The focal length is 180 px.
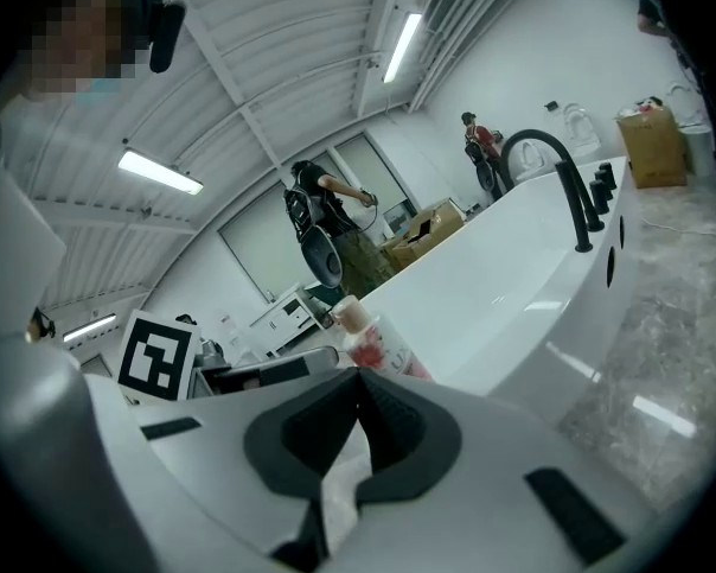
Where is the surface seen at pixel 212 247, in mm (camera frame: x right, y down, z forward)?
(-2789, -731, 2841)

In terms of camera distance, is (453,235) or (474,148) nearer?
(453,235)

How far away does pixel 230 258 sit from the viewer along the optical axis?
2926mm

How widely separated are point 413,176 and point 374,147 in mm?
1001

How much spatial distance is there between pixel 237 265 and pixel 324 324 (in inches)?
77.78

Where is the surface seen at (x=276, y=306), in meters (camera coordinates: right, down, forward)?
(-1.298, 0.328, 2.718)

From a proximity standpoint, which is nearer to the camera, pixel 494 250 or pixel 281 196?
pixel 494 250

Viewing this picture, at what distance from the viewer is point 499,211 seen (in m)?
0.831

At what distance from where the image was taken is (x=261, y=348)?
9.791ft

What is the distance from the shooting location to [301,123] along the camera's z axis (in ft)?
7.323

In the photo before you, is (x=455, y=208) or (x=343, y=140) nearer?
(x=455, y=208)

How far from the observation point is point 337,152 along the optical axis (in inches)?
113.10

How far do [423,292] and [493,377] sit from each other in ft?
2.220

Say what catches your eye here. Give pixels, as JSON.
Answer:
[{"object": "bottle", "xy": [366, 335]}]

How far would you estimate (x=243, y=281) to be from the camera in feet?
9.974

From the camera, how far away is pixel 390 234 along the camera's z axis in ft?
10.413

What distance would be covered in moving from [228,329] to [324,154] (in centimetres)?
369.8

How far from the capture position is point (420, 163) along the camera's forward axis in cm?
302.7
